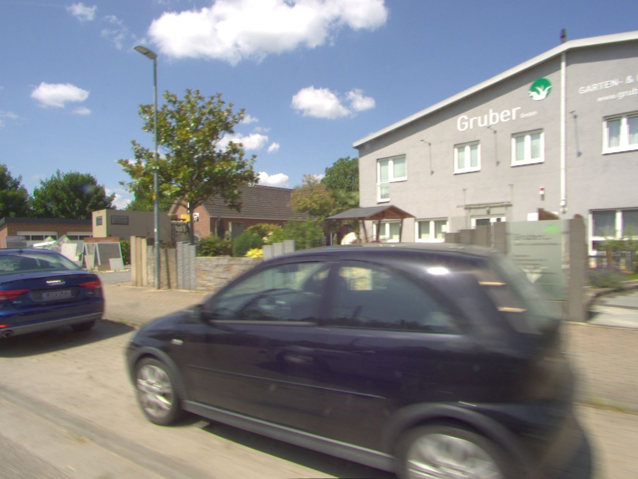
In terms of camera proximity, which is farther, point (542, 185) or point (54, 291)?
point (542, 185)

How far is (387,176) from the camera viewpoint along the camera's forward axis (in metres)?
20.2

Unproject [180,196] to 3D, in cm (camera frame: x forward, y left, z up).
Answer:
(1285, 449, 132)

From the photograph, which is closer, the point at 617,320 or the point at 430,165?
the point at 617,320

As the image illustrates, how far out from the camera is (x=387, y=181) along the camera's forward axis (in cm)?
2017

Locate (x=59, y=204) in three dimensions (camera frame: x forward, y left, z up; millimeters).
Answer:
(41552, 26936, 3449)

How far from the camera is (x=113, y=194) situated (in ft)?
148

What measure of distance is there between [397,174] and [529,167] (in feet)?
20.6

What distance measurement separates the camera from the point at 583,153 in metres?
14.0

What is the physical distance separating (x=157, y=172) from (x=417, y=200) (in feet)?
39.0

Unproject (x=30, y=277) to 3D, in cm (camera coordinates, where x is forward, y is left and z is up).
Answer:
(563, 405, -52)

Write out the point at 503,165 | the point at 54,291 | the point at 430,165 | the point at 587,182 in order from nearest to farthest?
the point at 54,291
the point at 587,182
the point at 503,165
the point at 430,165

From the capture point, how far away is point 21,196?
3775 cm

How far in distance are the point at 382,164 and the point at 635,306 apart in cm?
1452

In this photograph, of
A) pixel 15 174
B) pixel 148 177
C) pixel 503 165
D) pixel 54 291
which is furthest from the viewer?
pixel 15 174

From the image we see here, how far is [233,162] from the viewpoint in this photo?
474 inches

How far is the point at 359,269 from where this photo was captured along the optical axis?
2.42 meters

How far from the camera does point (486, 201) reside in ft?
53.9

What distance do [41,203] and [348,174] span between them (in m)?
52.9

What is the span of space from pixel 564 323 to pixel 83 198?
46.2 meters

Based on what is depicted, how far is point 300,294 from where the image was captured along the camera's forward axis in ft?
13.4

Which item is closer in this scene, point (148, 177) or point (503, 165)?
point (148, 177)

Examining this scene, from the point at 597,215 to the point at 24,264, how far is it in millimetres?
16727
